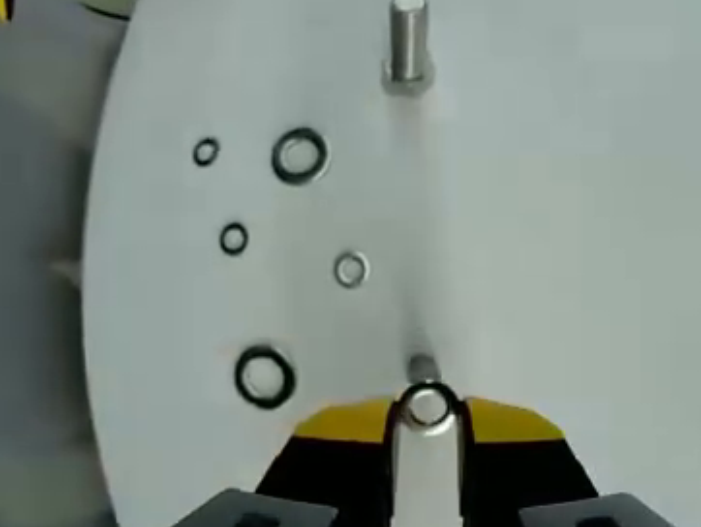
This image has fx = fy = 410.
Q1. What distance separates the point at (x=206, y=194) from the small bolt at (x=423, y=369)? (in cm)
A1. 16 cm

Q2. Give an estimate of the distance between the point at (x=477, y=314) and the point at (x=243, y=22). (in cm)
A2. 25 cm

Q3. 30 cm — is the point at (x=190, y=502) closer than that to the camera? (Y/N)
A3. Y

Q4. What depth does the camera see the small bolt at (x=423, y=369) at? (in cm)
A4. 20 cm

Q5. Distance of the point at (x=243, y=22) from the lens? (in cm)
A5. 26 cm

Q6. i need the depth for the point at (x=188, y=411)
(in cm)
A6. 22 cm

